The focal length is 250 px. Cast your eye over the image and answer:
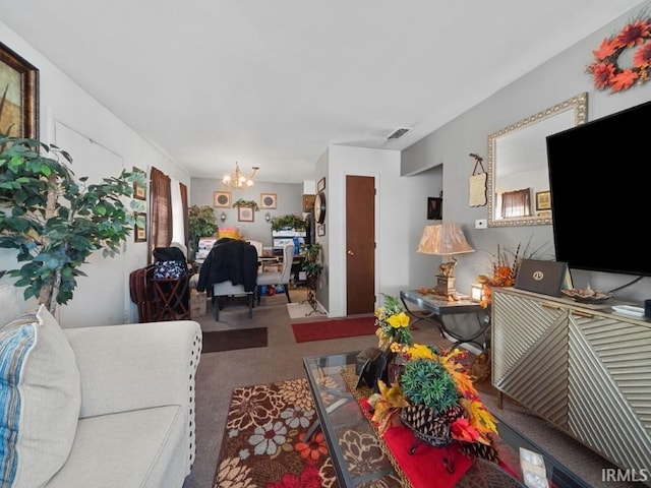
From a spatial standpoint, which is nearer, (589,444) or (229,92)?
(589,444)

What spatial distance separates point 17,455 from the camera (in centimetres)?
69

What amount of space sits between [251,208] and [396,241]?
12.3 ft

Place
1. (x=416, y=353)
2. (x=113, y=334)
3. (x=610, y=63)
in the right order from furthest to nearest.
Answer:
(x=610, y=63) → (x=113, y=334) → (x=416, y=353)

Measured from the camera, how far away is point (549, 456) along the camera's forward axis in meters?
0.86

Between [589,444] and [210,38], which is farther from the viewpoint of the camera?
[210,38]

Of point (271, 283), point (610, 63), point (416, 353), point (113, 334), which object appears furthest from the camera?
point (271, 283)

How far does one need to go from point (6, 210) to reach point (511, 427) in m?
2.92

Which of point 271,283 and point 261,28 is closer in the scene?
point 261,28

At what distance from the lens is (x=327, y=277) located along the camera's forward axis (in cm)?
371

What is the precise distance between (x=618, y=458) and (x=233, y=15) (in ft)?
9.61

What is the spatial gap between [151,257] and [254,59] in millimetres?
2910

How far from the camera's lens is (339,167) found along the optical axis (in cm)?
355

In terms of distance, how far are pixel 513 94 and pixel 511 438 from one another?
2.40 meters

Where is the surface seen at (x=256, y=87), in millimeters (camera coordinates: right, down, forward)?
(-593, -1348, 2146)

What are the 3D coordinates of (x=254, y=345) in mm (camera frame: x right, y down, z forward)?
(-767, 1098, 2697)

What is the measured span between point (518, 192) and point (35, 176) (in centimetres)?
326

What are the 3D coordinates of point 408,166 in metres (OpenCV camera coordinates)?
(1.19, -1.11, 3.56)

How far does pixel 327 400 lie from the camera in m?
1.23

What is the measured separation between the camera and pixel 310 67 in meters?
1.88

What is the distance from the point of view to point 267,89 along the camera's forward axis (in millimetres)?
2176

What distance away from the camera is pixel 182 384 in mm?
1103

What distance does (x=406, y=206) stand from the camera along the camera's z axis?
3.79 metres
